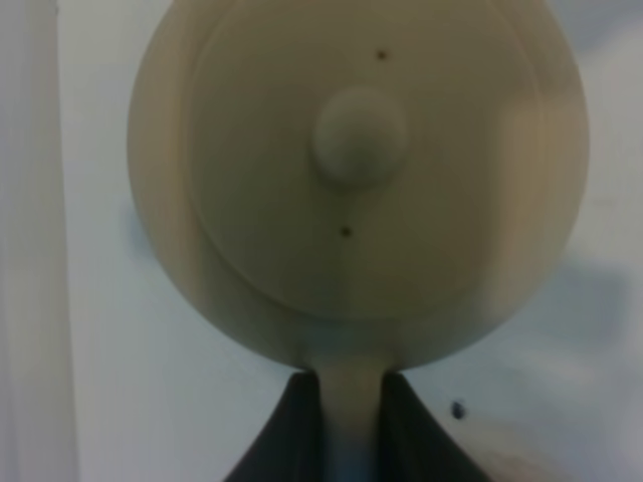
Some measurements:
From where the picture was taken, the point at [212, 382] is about 294 mm away.
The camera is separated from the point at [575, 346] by 212 mm.
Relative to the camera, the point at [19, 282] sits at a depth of 334 mm.
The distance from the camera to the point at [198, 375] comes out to 297 mm.
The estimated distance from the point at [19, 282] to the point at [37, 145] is 79 mm.
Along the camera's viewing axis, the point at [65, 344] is 334 mm out.
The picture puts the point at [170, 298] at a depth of 293 mm.
